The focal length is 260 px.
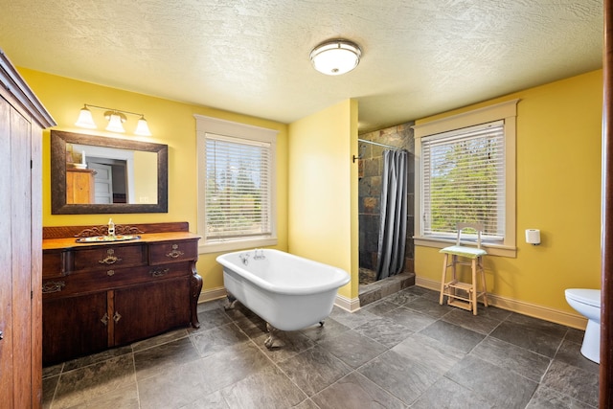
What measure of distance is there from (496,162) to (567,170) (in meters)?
0.60

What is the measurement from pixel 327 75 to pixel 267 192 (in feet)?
6.11

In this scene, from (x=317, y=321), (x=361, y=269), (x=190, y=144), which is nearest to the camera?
(x=317, y=321)

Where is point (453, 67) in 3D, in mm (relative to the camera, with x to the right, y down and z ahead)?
(1300, -1211, 2264)

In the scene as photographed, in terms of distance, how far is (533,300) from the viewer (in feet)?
8.91

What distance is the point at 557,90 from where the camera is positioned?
8.34 feet

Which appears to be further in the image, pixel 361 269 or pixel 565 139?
pixel 361 269

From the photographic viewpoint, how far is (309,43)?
1925 mm

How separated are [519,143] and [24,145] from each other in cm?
399

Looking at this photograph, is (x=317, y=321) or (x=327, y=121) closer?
(x=317, y=321)

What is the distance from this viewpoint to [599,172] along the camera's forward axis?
7.57 ft

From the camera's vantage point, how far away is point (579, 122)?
243 centimetres

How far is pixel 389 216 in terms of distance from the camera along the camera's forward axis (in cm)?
356

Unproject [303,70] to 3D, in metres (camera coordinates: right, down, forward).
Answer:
(-0.03, -1.21, 2.30)

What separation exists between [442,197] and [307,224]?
1.85 metres

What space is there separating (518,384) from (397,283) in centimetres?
172

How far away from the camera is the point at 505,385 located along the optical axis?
1.74 meters

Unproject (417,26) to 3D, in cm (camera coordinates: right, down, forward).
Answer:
(75, -122, 175)

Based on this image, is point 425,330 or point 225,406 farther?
point 425,330

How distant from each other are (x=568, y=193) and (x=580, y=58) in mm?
1197

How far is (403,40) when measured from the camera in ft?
6.21

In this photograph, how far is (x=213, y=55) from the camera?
80.9 inches

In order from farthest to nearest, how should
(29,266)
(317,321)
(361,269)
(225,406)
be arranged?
(361,269) > (317,321) > (225,406) > (29,266)
